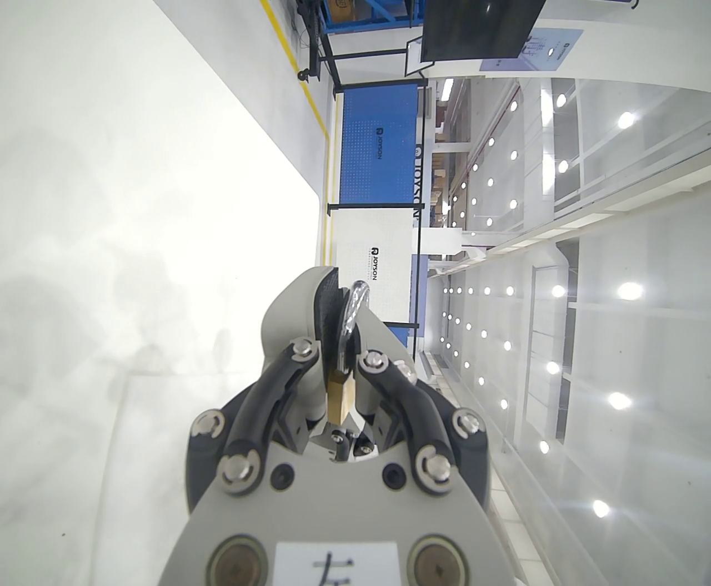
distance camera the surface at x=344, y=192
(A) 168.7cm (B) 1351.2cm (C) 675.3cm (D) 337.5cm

D

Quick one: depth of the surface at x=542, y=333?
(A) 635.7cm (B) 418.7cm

B

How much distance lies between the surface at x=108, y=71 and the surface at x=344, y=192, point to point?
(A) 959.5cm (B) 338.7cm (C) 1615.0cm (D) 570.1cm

B

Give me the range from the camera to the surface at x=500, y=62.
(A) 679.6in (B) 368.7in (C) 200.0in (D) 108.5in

D

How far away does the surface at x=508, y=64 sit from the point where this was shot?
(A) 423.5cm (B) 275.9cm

B

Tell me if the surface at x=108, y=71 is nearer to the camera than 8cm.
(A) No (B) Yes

A

